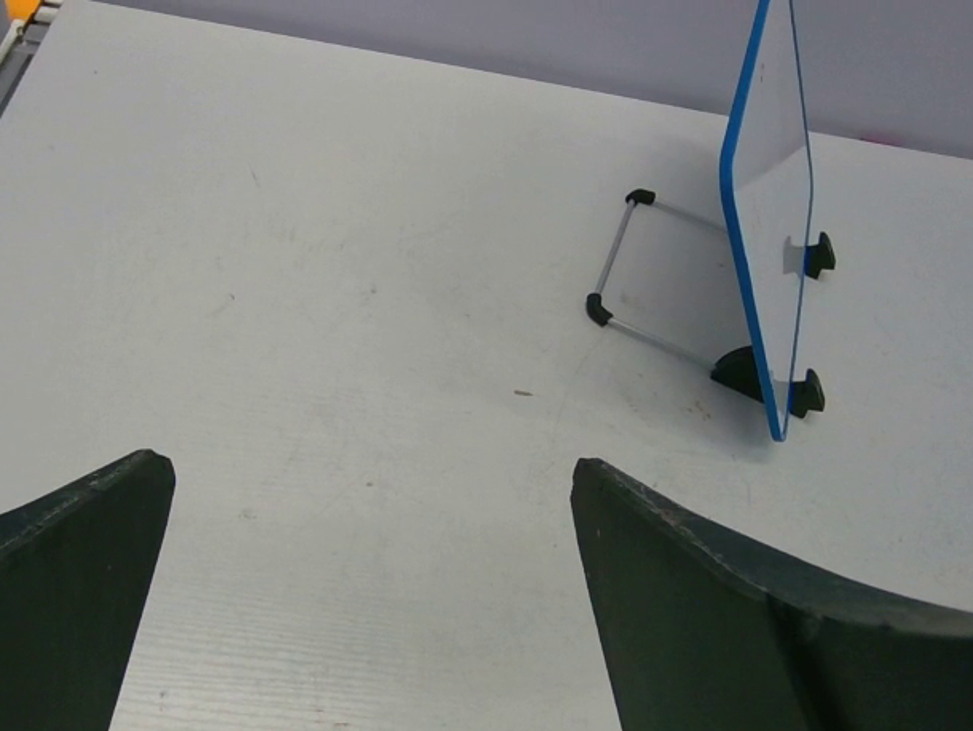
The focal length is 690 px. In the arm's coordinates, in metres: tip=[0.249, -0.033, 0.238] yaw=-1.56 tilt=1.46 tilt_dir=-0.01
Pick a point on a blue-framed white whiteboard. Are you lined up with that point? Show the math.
Blue-framed white whiteboard: pixel (764, 152)
Going straight down, the gripper lands at: (303, 674)
Offset right in the picture ≈ 0.236 m
Offset up in the picture ≈ 0.266 m
Picture right, in the arm's axes = (cos(yaw), sin(yaw)) = (cos(-1.56), sin(-1.56)) = (0.011, -1.000)
Picture up, in the arm's axes = (-sin(yaw), cos(yaw)) = (1.000, 0.011)
Move = offset right × picture right + offset up × picture up = 0.236 × (0.011, -1.000) + 0.266 × (1.000, 0.011) = (0.269, -0.233) m
New position = tip + move = (0.249, -0.033) + (0.269, -0.233) = (0.518, -0.266) m
Distance to move = √(0.269² + (-0.233)²) = 0.356 m
Lined up (within 0.02 m)? 0.356 ≥ 0.02, so no
